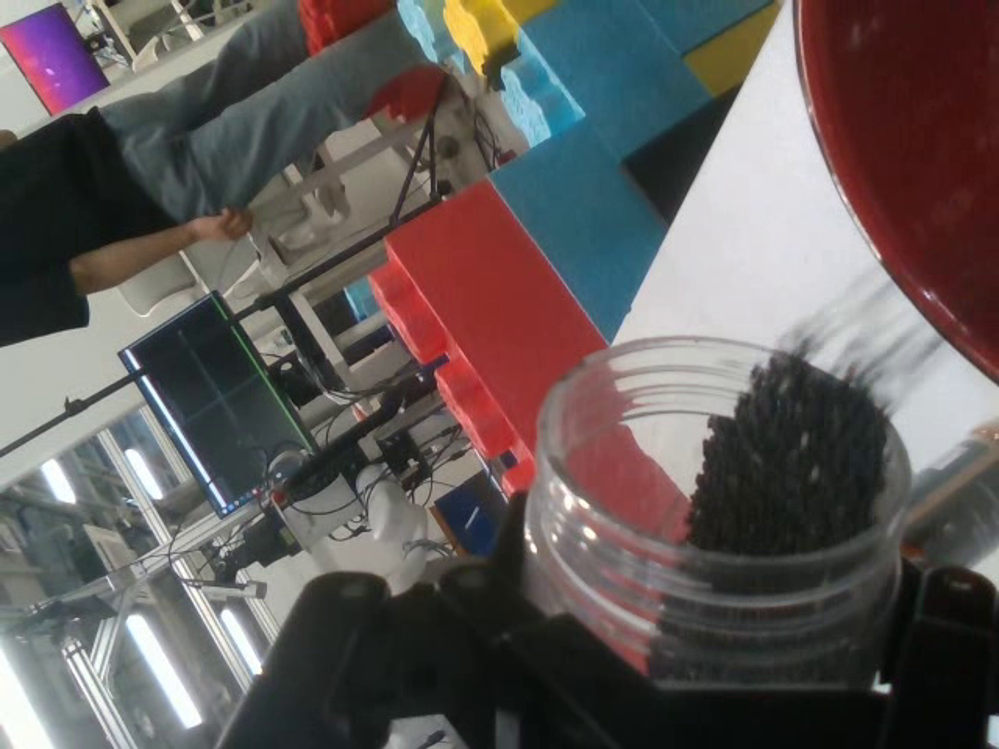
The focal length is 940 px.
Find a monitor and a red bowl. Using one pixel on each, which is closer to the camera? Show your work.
Monitor: pixel (209, 390), depth ≈ 232.6 cm
Red bowl: pixel (899, 74), depth ≈ 23.8 cm
Depths: 23.8 < 232.6
Closer to the camera: red bowl
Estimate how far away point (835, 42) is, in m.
0.23
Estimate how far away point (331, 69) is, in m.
1.99
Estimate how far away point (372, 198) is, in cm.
276.8
